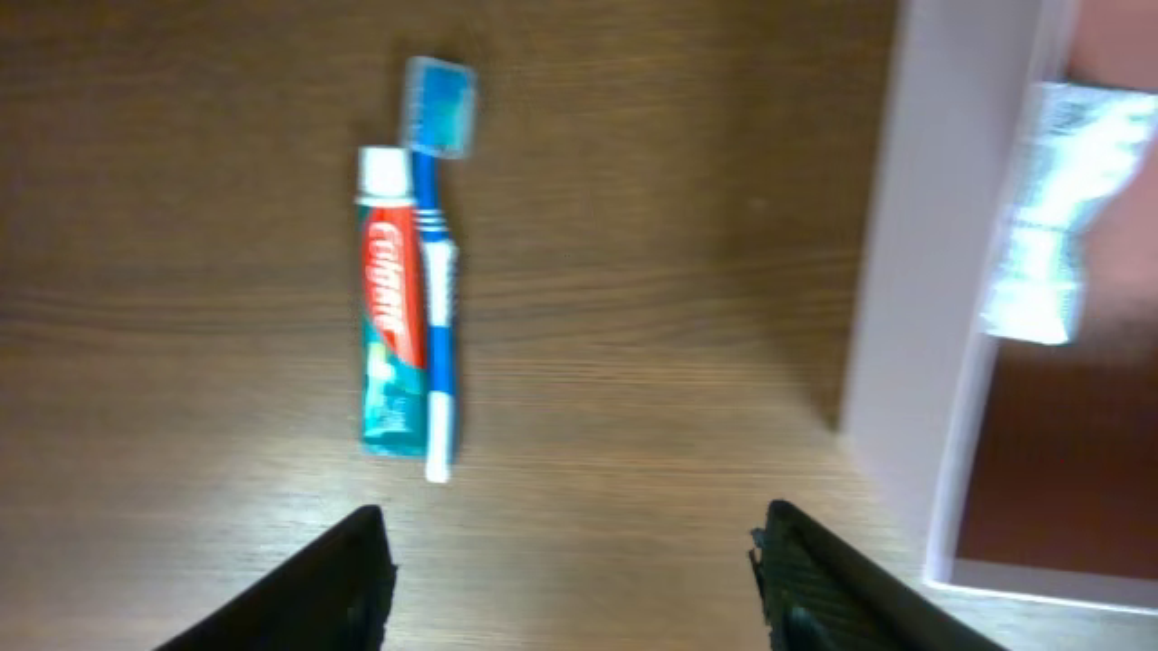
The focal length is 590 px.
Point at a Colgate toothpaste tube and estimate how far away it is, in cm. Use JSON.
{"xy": [391, 310], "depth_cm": 24.9}
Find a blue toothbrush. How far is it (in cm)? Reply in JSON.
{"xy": [440, 82], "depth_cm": 22.7}
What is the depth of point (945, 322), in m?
0.17
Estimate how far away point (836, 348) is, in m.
0.25
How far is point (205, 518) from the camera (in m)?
0.32
